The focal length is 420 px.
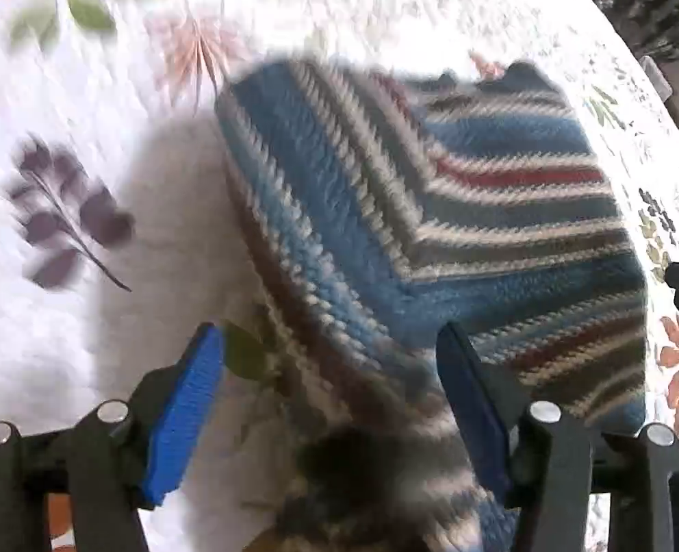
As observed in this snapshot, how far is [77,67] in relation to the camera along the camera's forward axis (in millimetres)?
192

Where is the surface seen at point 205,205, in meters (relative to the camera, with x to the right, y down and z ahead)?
(-0.064, -0.033, 0.192)

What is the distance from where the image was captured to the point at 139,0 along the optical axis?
22.4 cm

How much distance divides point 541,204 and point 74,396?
0.24m

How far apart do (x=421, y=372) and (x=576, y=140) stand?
18.8 cm

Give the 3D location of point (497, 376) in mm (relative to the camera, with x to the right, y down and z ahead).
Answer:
(36, 24, 90)

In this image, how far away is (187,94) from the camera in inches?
8.23

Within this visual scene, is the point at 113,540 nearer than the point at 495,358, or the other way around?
the point at 113,540

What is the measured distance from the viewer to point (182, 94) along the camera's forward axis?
0.21 meters

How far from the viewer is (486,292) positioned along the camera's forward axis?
169mm

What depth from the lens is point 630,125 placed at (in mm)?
460

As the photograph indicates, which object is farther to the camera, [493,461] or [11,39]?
[11,39]

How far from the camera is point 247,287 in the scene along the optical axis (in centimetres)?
18.8

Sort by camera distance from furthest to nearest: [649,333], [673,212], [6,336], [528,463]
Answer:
[673,212] > [649,333] > [6,336] > [528,463]

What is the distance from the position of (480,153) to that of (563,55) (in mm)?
402

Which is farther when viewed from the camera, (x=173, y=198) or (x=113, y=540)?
(x=173, y=198)

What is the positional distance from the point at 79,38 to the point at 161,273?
173mm

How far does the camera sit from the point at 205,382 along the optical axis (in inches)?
3.96

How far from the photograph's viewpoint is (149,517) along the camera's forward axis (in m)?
0.14

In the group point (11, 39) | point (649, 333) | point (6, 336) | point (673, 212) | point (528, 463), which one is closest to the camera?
point (528, 463)

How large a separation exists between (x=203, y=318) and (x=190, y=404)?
0.292 ft

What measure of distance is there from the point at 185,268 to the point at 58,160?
0.09m

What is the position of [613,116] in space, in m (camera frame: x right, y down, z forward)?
(0.367, -0.200, 0.441)
